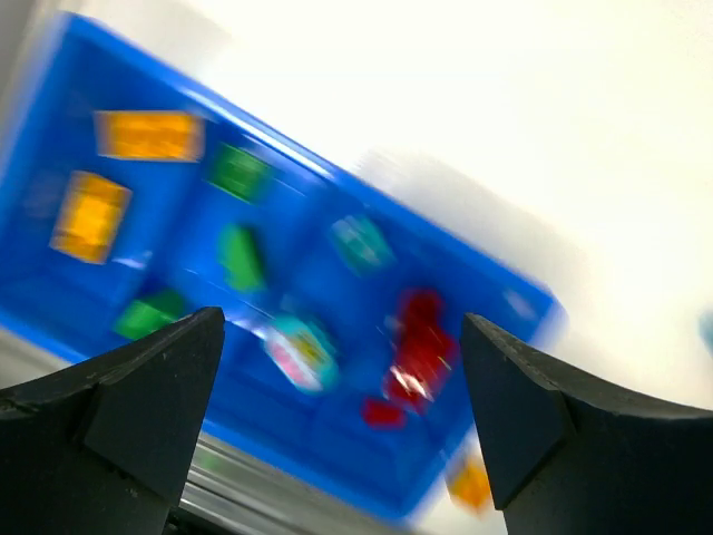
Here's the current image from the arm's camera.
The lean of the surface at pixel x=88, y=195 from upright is 86°.
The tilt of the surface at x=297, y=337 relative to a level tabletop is 7°.
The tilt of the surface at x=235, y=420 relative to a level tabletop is 90°.
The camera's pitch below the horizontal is 78°.
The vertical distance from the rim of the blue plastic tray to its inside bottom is 80 mm.
